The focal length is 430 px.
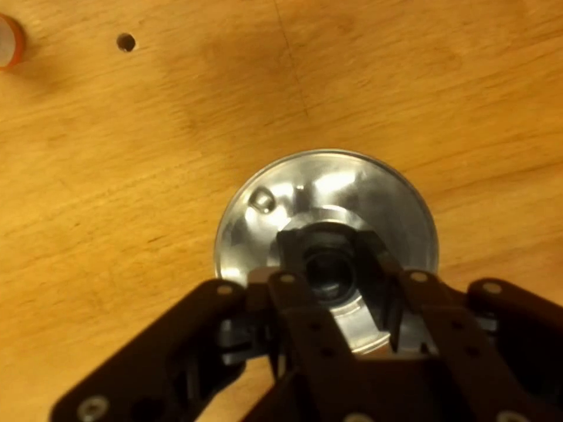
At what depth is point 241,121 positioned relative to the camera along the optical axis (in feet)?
0.782

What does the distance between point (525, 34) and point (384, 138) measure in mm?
86

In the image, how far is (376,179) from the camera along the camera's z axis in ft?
0.591

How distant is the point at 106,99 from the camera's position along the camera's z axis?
0.231m

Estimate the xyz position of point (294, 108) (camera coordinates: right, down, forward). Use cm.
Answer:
(0.7, -5.6, 23.7)

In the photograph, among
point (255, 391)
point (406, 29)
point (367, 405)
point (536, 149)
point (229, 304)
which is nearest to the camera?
point (367, 405)

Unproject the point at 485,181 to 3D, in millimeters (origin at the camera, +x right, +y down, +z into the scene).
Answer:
(117, -17, 255)

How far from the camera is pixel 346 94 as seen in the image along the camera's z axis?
23.6 centimetres

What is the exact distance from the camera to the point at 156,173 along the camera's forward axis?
0.245 m

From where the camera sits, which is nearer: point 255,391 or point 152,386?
point 152,386

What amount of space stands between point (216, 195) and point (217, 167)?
0.016 m

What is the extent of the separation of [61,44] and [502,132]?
0.244 metres

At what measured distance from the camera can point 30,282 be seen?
26.2 centimetres

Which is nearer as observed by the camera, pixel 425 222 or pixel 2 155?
pixel 425 222

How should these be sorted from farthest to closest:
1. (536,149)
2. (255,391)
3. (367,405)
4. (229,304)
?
(255,391), (536,149), (229,304), (367,405)

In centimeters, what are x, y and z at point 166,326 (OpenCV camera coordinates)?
(-2.8, 2.8, 10.1)

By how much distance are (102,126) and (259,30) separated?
101 millimetres

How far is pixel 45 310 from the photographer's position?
0.269 meters

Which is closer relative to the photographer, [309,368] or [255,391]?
[309,368]

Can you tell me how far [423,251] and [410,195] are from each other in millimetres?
25

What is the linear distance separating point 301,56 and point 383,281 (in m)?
0.138

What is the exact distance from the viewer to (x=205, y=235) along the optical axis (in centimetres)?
25.8

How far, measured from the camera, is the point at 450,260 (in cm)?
27.0
